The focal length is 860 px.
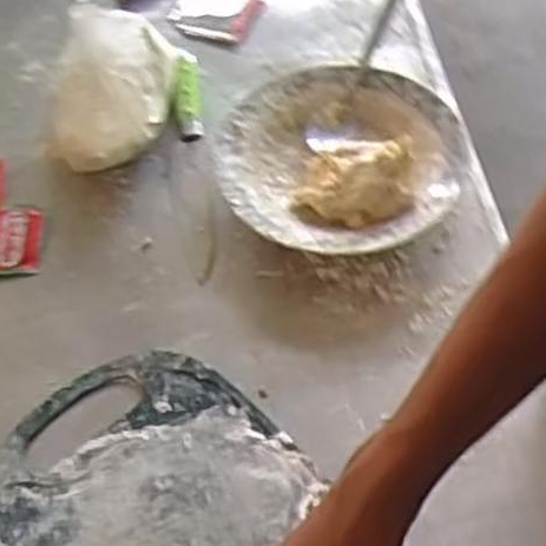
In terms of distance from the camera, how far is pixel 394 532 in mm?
418

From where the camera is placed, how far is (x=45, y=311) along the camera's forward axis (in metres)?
0.653

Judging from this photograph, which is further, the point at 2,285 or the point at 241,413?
the point at 2,285

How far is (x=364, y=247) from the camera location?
632 mm

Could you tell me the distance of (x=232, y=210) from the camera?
25.90 inches

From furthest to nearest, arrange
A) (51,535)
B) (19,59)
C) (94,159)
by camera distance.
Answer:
(19,59) → (94,159) → (51,535)

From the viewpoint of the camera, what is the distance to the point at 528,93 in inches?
70.46

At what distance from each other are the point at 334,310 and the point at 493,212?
0.162m

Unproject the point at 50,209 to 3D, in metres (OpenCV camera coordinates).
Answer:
(-0.177, -0.051, 0.705)

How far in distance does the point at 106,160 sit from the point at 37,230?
77 mm

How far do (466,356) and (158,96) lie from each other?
421 millimetres

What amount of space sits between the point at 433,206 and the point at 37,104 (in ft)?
1.194

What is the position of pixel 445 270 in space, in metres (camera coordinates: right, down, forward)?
(0.132, -0.002, 0.654)

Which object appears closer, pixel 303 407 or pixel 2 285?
pixel 303 407

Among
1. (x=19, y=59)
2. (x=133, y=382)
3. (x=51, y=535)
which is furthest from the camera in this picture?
(x=19, y=59)

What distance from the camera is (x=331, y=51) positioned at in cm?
79.3

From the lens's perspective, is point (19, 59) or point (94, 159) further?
point (19, 59)

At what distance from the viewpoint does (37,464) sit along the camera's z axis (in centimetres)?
58.4

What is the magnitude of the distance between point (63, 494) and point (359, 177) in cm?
30.1

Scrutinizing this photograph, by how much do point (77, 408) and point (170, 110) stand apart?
27.3 cm

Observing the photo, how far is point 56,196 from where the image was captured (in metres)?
0.713

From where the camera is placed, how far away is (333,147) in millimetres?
685

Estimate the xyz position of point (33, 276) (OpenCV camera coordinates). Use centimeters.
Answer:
(-18.0, 0.2, 67.0)
